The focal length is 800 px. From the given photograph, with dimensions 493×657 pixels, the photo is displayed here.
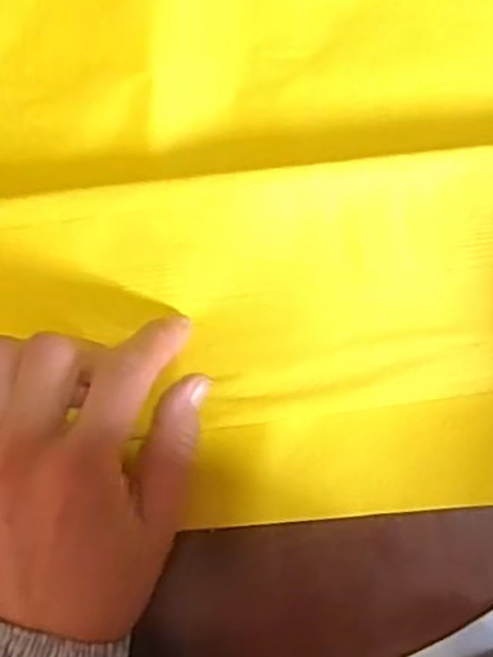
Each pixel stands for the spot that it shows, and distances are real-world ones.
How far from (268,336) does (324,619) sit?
0.145m

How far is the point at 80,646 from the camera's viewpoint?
31.7 centimetres

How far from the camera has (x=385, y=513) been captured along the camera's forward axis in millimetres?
378

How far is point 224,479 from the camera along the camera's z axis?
0.371 m

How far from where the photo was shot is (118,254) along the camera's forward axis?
1.239ft

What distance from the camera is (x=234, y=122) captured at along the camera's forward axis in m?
0.394

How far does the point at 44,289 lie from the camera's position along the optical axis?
0.377m

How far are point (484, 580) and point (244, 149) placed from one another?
0.241 m

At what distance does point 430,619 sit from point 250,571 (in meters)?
0.094

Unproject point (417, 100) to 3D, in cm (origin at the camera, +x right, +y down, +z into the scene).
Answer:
(8.3, -10.5, 39.1)

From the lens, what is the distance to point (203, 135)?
394mm

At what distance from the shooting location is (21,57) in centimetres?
39.7

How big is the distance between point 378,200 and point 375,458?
0.120m

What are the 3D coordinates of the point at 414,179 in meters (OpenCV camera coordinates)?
(0.079, -0.067, 0.375)

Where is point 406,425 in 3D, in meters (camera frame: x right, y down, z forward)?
(0.077, 0.047, 0.371)

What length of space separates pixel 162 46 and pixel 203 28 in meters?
0.020

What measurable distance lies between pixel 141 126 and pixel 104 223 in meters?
0.051

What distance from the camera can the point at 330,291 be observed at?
374 mm
